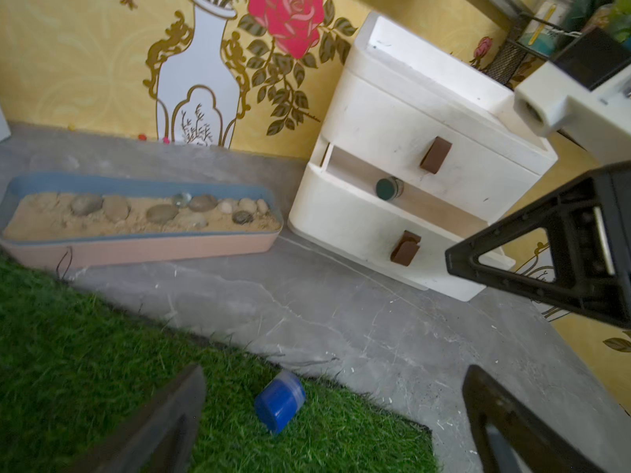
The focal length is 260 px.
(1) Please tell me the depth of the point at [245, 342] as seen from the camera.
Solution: 11.3 inches
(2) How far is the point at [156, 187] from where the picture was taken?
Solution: 13.0 inches
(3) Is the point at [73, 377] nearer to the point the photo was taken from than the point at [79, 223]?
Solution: yes
